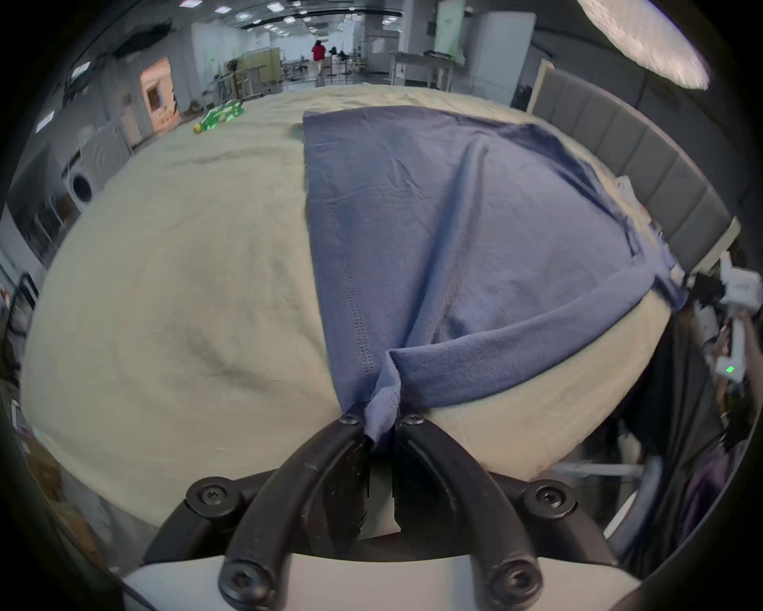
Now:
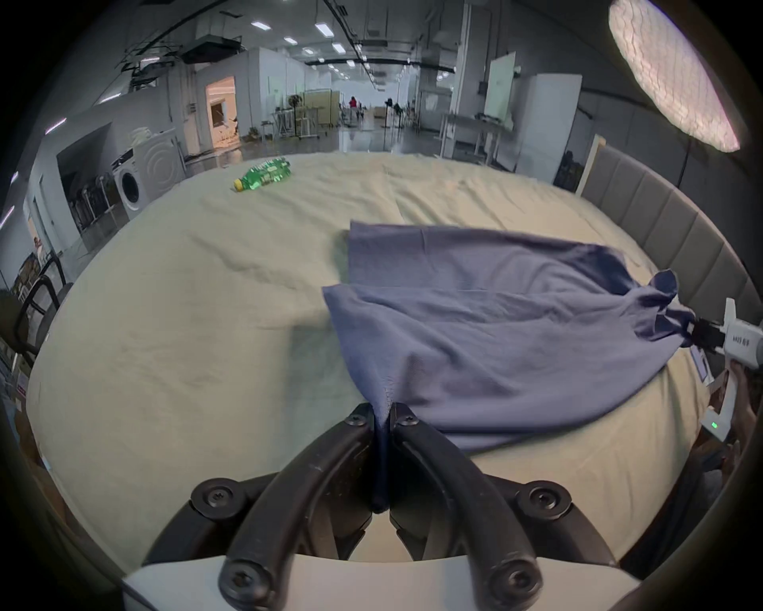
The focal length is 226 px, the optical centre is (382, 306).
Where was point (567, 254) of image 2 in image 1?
[499, 130]
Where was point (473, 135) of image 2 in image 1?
[423, 72]
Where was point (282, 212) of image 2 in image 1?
[242, 128]
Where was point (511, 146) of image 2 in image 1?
[464, 81]
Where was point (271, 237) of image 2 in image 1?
[236, 140]
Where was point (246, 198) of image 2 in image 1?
[206, 134]
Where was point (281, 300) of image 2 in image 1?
[251, 162]
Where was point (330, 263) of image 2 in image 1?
[289, 139]
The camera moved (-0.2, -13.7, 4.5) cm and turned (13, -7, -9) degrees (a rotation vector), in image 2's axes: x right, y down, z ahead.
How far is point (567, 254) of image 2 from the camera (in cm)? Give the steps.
Match in image 1: (499, 130)
Lens distortion: too large to triangulate
Depth ≈ 30.2 cm
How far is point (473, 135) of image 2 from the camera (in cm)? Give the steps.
Match in image 1: (423, 72)
Lens distortion: too large to triangulate
Depth ≈ 400.1 cm
